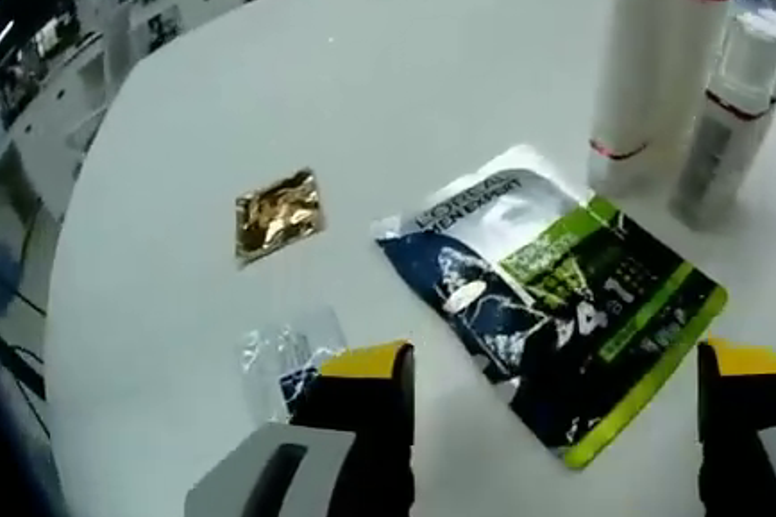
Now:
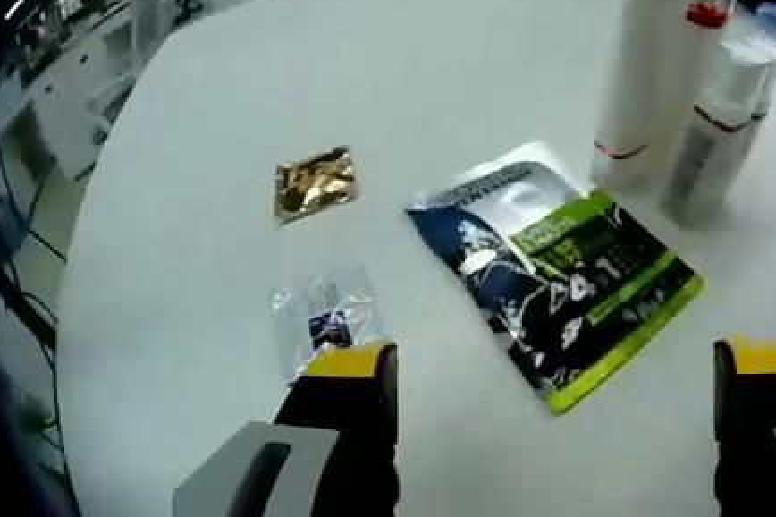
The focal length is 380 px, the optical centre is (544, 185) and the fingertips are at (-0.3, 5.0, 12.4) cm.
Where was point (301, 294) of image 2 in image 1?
[270, 348]
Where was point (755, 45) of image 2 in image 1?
[771, 18]
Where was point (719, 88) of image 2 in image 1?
[734, 69]
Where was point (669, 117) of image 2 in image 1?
[674, 107]
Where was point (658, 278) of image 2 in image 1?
[676, 295]
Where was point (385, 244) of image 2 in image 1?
[356, 282]
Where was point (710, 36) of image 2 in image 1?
[716, 10]
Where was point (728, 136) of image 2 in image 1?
[746, 125]
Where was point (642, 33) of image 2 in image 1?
[641, 10]
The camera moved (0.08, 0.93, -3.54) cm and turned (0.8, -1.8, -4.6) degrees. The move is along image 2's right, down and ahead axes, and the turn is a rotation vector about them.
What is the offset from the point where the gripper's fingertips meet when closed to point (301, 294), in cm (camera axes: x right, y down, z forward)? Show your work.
Same point in image 1: (270, 348)
Lens distortion: too large to triangulate
Depth ≈ 17.6 cm
Right of the camera ≈ -13.7 cm
Down from the camera ≈ 6.2 cm
From the fingertips = (right, down, depth) - fingertips = (-13.7, 6.2, 17.6) - (-0.3, 5.0, 12.4) = (-13.4, 1.2, 5.2) cm
Is that point where the fingertips would close? no
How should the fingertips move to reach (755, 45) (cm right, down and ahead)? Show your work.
Same point in image 1: (771, 18)
Lens distortion: too large to triangulate
Depth ≈ 18.1 cm
Right of the camera ≈ 12.0 cm
Down from the camera ≈ -8.0 cm
From the fingertips = (right, down, depth) - fingertips = (12.0, -8.0, 18.1) - (-0.3, 5.0, 12.4) = (12.3, -13.0, 5.7) cm
Is that point where the fingertips would close? no
